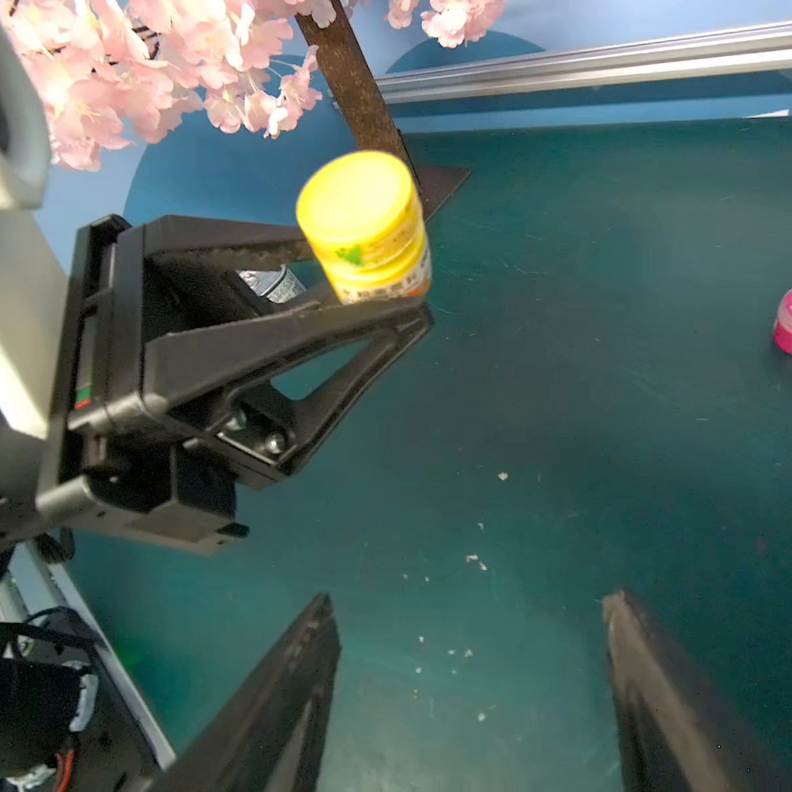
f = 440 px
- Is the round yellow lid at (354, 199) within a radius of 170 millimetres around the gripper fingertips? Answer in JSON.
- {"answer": true}
